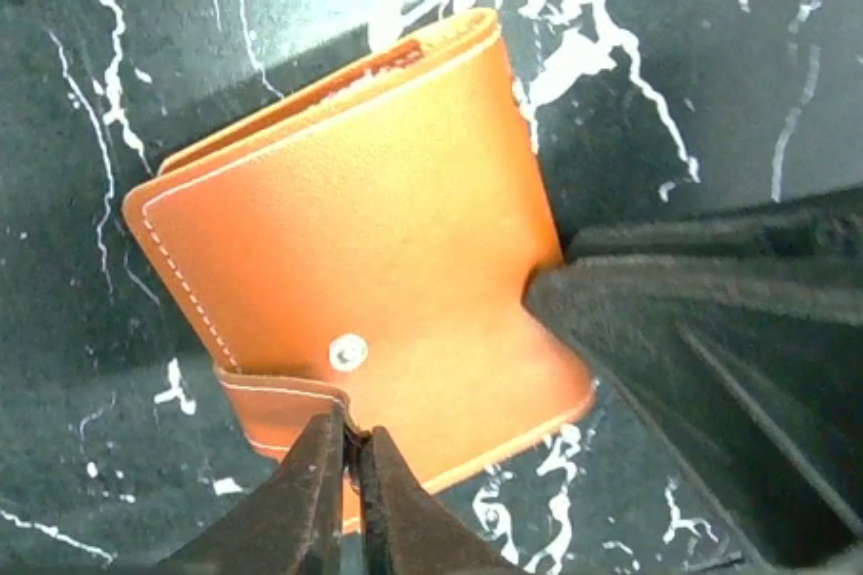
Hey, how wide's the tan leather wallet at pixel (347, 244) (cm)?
To grasp the tan leather wallet at pixel (347, 244), the gripper must open about 8.0 cm.
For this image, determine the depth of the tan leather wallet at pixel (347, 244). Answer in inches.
The tan leather wallet at pixel (347, 244) lies at roughly 5.9 in from the camera.
